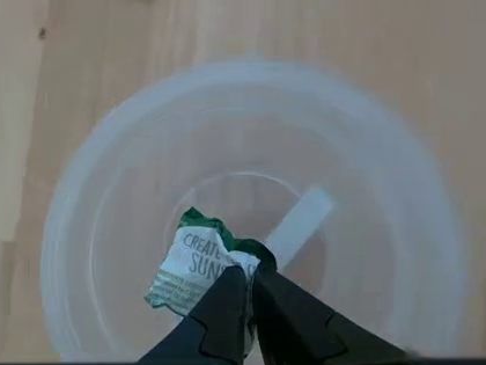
Input: Operator question: is the green-and-white packet at 193,265 to the gripper's left in this view? (yes/no)
Output: yes
Input: What vertical offset, in the gripper frame, lies between the green-and-white packet at 193,265 and the gripper's approach axis in inches?
Output: 0.1 up
